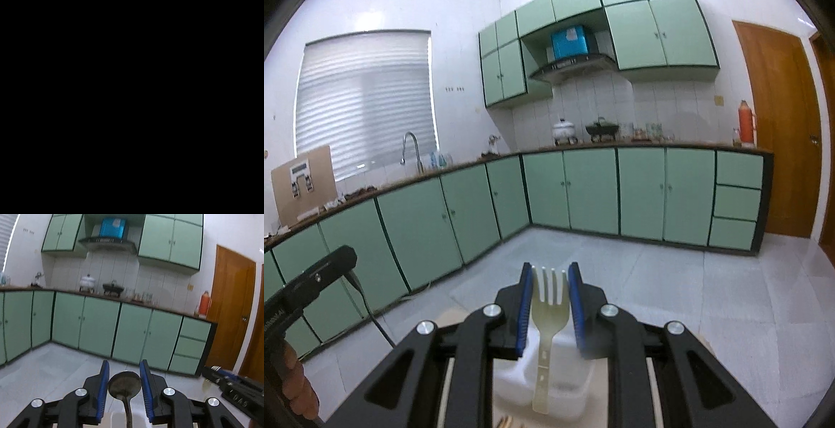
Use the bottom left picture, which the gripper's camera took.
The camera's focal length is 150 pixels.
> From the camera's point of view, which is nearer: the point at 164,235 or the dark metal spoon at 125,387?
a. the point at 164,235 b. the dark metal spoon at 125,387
b
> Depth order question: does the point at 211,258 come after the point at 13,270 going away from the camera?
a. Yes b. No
a
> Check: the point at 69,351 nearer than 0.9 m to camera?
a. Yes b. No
b
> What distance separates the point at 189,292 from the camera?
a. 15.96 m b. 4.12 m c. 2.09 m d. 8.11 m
c
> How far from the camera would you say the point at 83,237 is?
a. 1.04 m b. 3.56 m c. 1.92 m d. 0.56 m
c
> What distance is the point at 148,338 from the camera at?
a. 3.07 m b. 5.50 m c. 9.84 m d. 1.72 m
d
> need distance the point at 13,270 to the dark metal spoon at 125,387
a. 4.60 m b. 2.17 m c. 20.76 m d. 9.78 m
b
